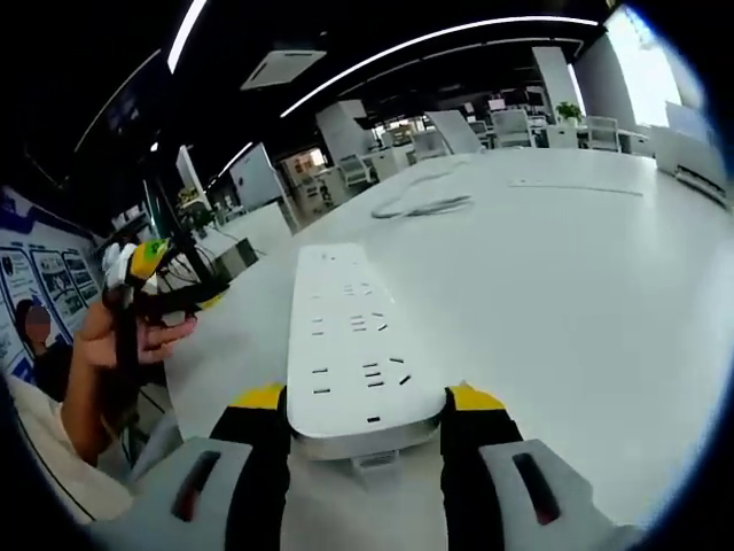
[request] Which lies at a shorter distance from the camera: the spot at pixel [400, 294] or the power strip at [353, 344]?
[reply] the power strip at [353, 344]
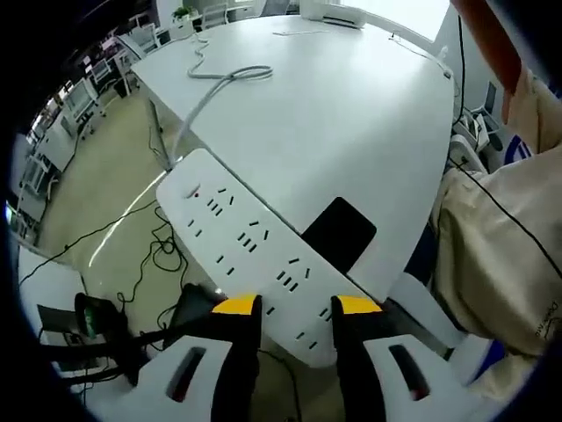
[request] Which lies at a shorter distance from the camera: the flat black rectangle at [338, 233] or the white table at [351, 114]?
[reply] the flat black rectangle
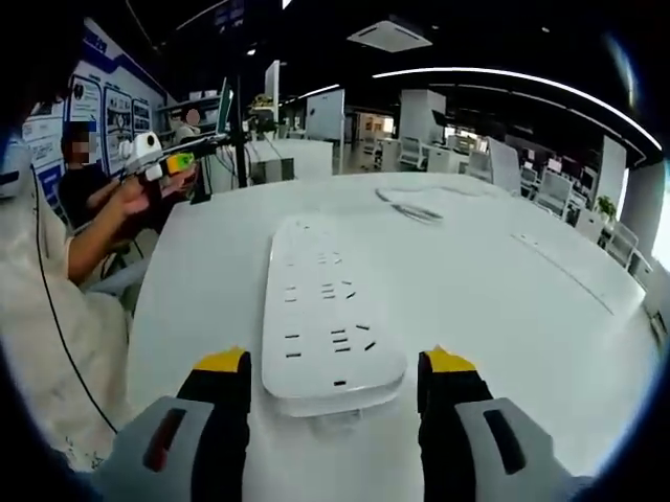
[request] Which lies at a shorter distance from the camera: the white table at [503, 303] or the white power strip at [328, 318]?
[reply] the white power strip
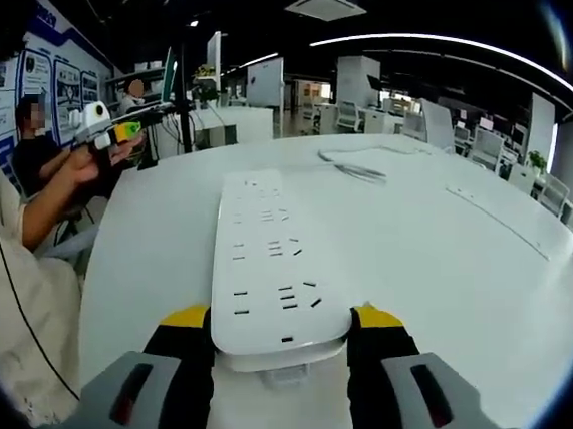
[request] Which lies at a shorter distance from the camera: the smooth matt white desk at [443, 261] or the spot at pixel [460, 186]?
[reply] the smooth matt white desk at [443, 261]
